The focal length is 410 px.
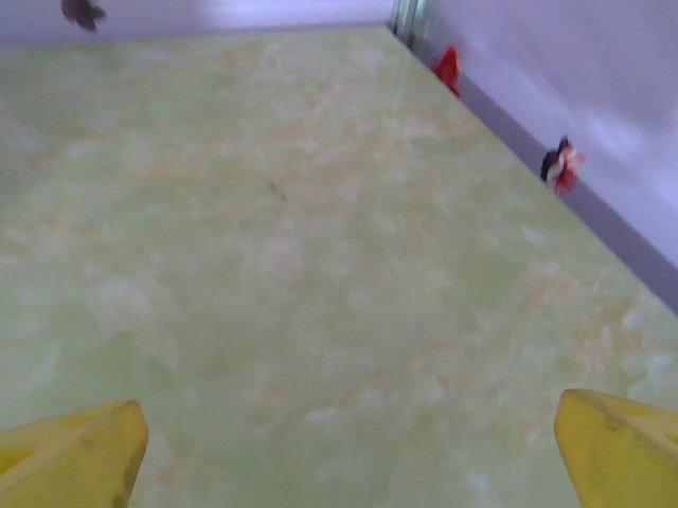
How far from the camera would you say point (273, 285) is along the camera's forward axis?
21.3cm

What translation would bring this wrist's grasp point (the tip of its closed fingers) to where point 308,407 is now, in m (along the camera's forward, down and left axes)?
(0.082, 0.029, 0.016)

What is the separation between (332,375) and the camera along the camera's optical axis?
0.186 m

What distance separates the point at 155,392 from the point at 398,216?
16.3 centimetres

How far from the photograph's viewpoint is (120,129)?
280 millimetres

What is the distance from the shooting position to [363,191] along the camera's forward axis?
26.7 centimetres

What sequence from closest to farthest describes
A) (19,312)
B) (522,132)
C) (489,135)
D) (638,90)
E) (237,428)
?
(237,428), (19,312), (638,90), (489,135), (522,132)

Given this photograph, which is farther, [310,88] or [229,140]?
[310,88]

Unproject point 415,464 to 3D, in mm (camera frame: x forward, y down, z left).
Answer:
(166, 85, -30)

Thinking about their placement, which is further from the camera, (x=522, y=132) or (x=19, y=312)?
(x=522, y=132)

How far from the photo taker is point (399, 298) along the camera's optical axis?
0.217 meters

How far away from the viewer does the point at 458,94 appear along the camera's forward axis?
17.06 inches

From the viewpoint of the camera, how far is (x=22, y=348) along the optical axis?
177 millimetres

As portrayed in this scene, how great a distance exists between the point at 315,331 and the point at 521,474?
0.349 ft

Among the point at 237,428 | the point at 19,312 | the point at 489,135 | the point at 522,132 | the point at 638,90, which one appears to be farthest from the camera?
the point at 522,132

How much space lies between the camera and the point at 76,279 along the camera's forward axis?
202 mm

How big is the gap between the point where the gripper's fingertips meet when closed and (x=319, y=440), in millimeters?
85

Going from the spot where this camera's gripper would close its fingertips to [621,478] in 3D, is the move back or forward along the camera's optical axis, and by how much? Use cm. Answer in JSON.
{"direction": "back", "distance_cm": 2.0}

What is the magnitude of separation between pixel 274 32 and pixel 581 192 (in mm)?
315

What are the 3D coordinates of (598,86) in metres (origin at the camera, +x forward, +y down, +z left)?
(0.299, -0.124, -0.188)

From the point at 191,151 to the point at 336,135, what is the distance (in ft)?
0.335

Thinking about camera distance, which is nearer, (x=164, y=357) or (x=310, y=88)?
(x=164, y=357)

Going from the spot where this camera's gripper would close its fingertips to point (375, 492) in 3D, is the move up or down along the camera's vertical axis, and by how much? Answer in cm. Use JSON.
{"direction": "down", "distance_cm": 5.5}

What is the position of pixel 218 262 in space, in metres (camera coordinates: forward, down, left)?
(0.218, 0.004, 0.065)

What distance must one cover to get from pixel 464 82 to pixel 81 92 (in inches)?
13.68

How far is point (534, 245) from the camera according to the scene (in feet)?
0.831

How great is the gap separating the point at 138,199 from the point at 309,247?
0.347 ft
